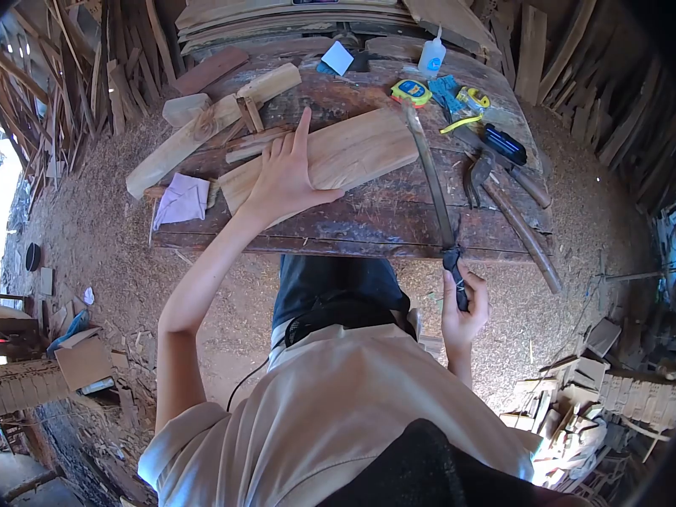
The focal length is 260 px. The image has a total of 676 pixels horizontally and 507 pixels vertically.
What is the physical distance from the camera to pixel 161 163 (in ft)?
1.185

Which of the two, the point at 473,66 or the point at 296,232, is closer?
the point at 296,232

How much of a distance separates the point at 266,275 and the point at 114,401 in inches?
53.80

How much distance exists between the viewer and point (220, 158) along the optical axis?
1.317ft

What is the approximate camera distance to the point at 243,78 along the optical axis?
436 mm

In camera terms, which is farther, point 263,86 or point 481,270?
point 481,270

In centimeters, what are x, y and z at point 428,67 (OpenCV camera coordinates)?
(20.8, -40.7, 43.5)

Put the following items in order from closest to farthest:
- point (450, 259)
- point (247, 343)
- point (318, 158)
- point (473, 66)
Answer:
point (450, 259) < point (318, 158) < point (473, 66) < point (247, 343)

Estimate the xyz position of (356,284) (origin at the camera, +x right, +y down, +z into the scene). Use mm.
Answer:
(46, 77, 633)

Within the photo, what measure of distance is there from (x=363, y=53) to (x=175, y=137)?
440mm

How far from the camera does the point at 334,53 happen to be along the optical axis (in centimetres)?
41.7

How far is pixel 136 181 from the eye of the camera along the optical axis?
353 millimetres

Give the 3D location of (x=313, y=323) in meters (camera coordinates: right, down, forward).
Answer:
(-0.047, 0.138, 0.496)

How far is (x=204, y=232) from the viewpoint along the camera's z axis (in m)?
0.378

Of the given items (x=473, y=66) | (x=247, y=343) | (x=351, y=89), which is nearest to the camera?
(x=351, y=89)

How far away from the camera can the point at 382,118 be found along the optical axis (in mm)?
383

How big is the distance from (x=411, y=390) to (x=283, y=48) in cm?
70.7

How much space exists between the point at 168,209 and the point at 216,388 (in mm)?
1150

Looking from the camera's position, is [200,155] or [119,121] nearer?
[200,155]

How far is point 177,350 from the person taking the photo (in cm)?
27.0

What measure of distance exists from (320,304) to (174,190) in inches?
13.67

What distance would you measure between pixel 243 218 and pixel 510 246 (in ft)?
1.486

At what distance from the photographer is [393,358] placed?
0.316m
